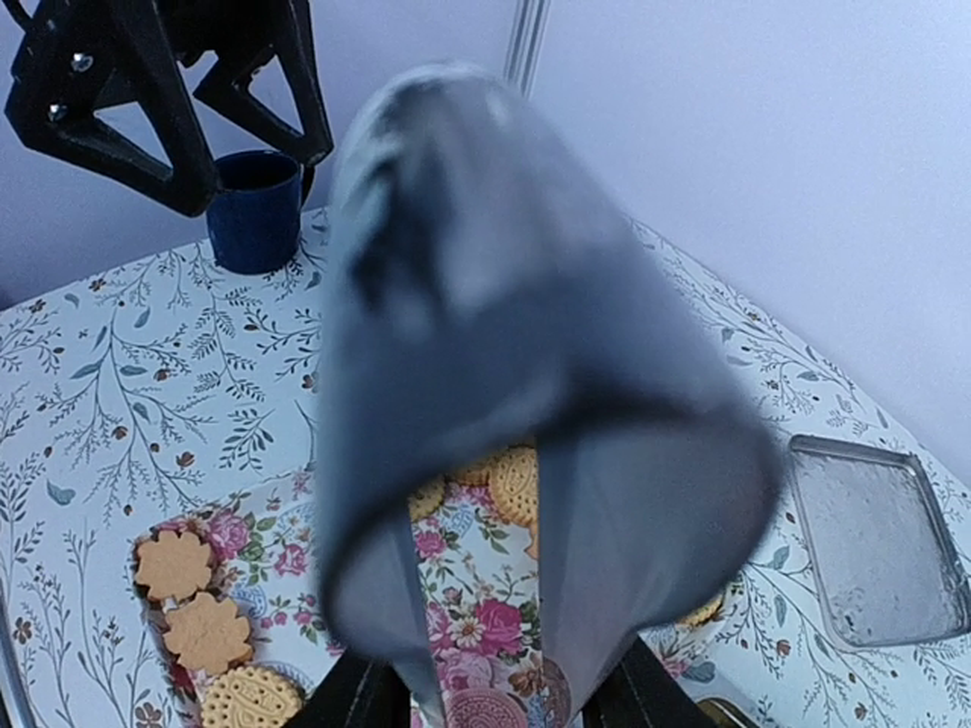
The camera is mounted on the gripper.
Viewed in portrait after a clockwise quarter-turn, does the tray at (891, 580) lie toward the top or bottom?
A) bottom
B) top
=> A
Would the centre of the photo get closer to the dark blue cup at (270, 241) if the dark blue cup at (270, 241) were nudged slightly rightward?
A) yes
B) no
=> A
For a grab at the centre of this view, which way would the grab be too far relative to the dark blue cup at (270, 241), right or left?
A) left
B) right
=> B
From the camera's own point of view, is the tray at (891, 580) toward its left or right?
A) right
B) left
=> A
